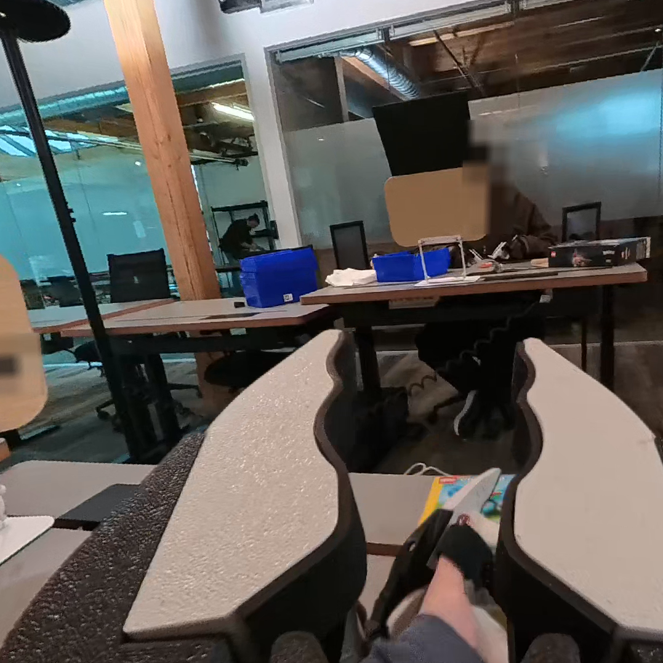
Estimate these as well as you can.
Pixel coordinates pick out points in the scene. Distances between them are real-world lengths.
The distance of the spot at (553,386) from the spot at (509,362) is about 2.0 m.
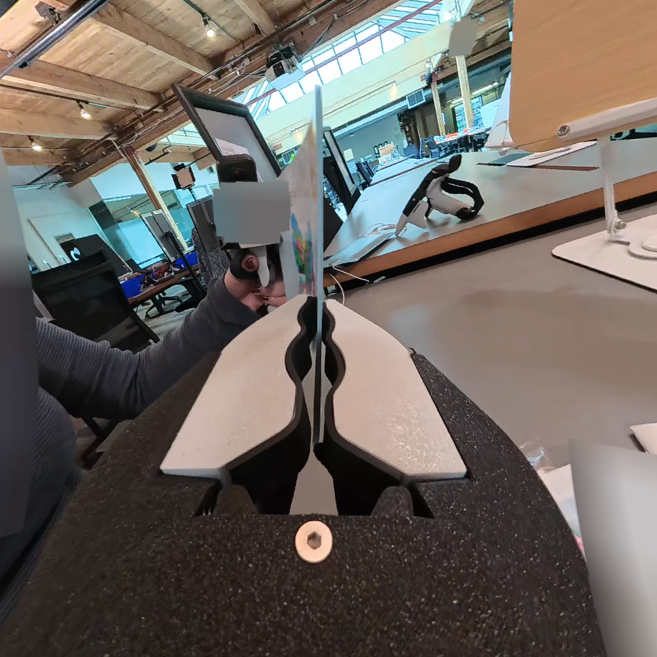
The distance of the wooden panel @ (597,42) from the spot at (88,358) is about 0.7 m.
